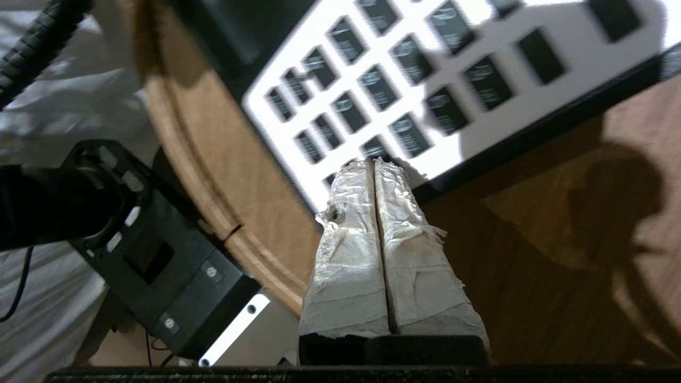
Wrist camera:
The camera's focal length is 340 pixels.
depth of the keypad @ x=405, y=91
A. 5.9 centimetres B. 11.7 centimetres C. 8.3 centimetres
B.
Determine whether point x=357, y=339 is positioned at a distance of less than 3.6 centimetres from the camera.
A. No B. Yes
A.
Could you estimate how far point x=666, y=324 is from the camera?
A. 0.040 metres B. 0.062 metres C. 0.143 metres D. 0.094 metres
C.
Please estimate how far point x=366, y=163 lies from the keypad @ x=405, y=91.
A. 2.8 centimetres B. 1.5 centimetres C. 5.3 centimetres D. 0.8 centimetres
A.
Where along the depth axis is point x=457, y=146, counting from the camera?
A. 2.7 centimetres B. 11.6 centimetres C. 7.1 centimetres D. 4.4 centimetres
B.
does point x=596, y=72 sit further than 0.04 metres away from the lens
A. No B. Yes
B.
